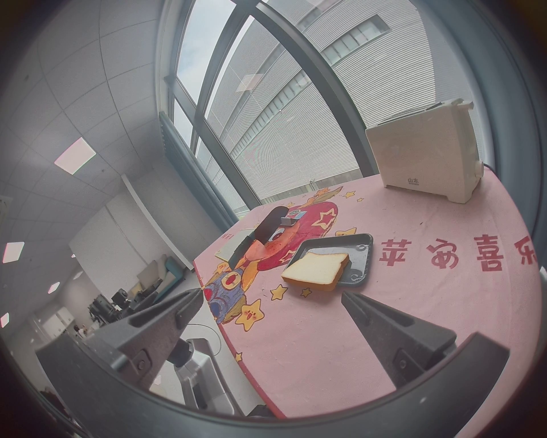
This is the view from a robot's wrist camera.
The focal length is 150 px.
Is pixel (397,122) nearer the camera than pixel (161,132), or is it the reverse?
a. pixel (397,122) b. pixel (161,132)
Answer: a. pixel (397,122)
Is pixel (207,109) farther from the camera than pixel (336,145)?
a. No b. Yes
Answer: b. Yes
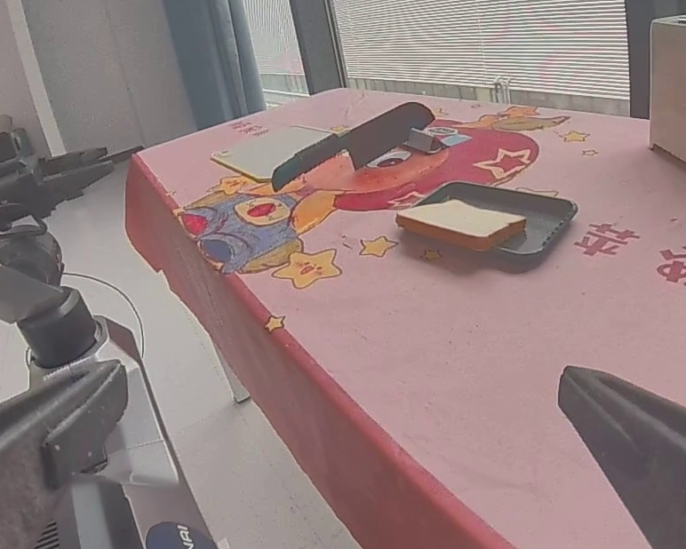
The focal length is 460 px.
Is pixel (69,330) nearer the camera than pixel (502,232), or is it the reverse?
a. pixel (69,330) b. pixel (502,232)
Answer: b. pixel (502,232)
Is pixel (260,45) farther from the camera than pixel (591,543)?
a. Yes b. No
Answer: a. Yes
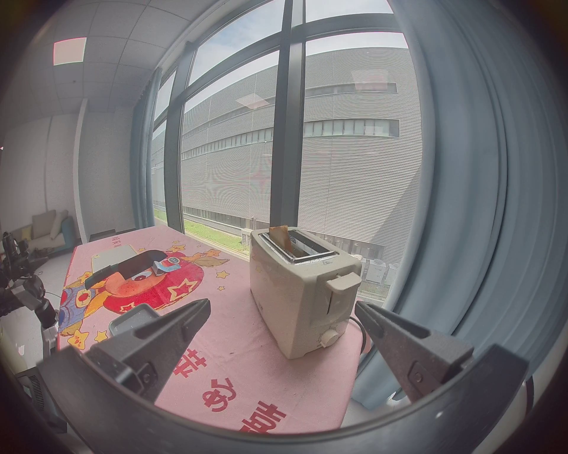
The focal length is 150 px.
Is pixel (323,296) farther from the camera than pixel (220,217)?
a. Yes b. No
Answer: b. No
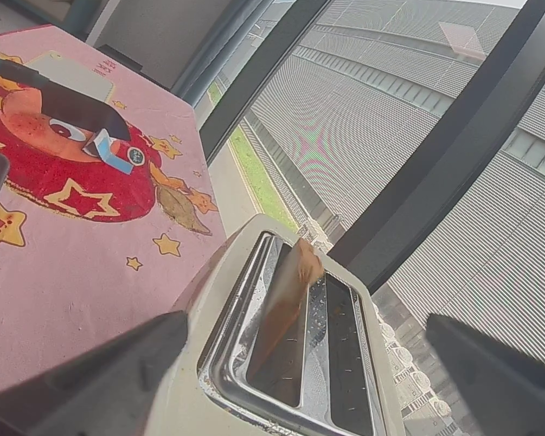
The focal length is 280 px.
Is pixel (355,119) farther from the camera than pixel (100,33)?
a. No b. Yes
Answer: a. No
